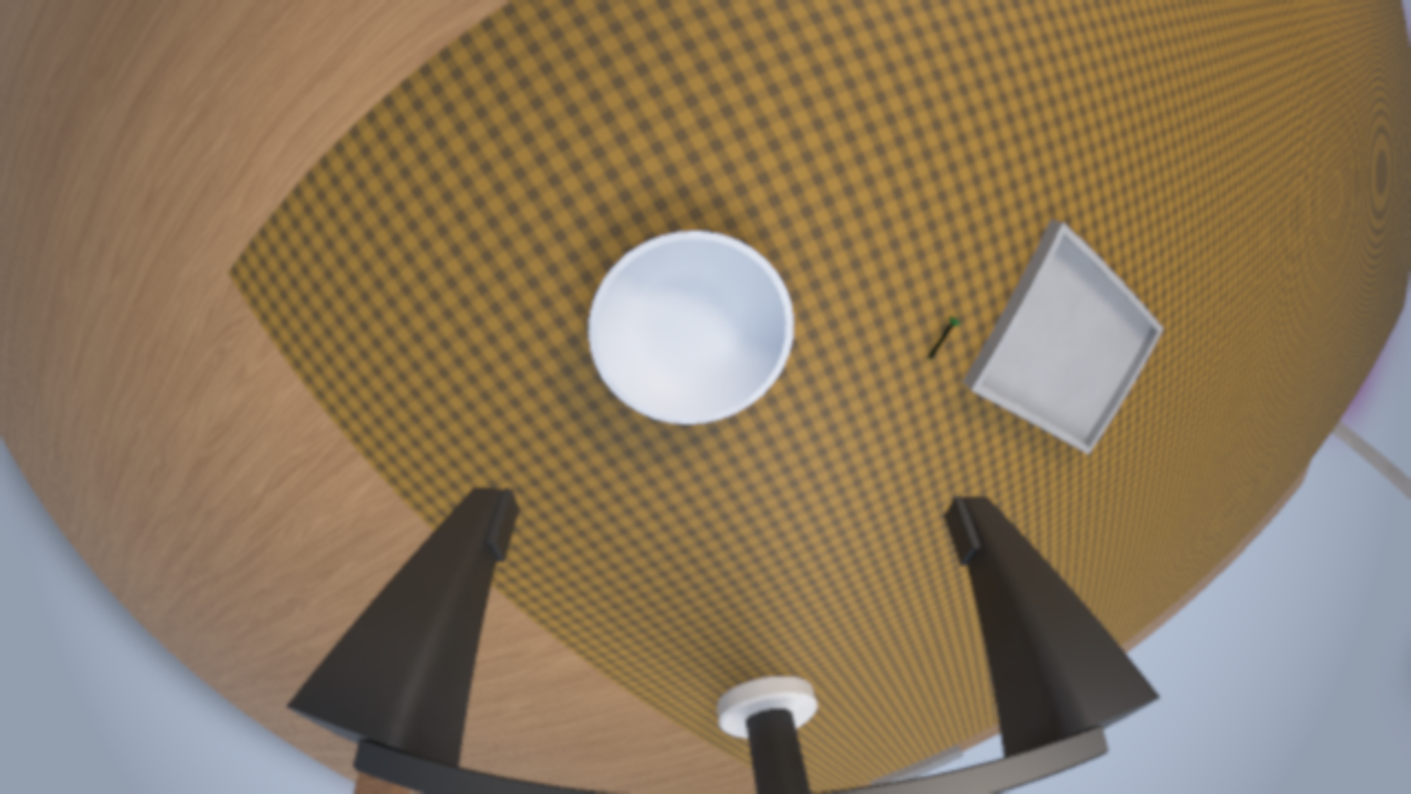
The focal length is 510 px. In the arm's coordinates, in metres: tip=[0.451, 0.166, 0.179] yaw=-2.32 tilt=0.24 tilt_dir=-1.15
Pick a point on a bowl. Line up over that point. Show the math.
Bowl: pixel (691, 327)
Where the gripper would land: (692, 310)
Gap right in the picture ≈ 0.000 m
Gap up in the picture ≈ -0.008 m
Picture right, in the arm's axes = (cos(yaw), sin(yaw)) = (cos(-2.32), sin(-2.32)) = (-0.681, -0.732)
Picture up, in the arm's axes = (-sin(yaw), cos(yaw)) = (0.732, -0.681)
Move = gap right × picture right + gap up × picture up = 0.000 × (-0.681, -0.732) + (-0.008) × (0.732, -0.681) = (-0.006, 0.005) m
Goal = tip + move = (0.451, 0.166) + (-0.006, 0.005) = (0.445, 0.171) m
Length of the move = √((-0.006)² + 0.005²) = 0.008 m
Lined up before the move (within 0.02 m)? 0.008 < 0.02, so yes
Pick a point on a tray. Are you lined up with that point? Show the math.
Tray: pixel (1065, 342)
Where the gripper would land: (692, 310)
Gap right in the picture ≈ 0.232 m
Gap up in the picture ≈ -0.011 m
Picture right, in the arm's axes = (cos(yaw), sin(yaw)) = (cos(-2.32), sin(-2.32)) = (-0.681, -0.732)
Picture up, in the arm's axes = (-sin(yaw), cos(yaw)) = (0.732, -0.681)
Move = gap right × picture right + gap up × picture up = 0.232 × (-0.681, -0.732) + (-0.011) × (0.732, -0.681) = (-0.166, -0.162) m
Goal = tip + move = (0.451, 0.166) + (-0.166, -0.162) = (0.285, 0.004) m
Length of the move = √((-0.166)² + (-0.162)²) = 0.232 m
Lined up (within 0.02 m)? 0.232 ≥ 0.02, so no
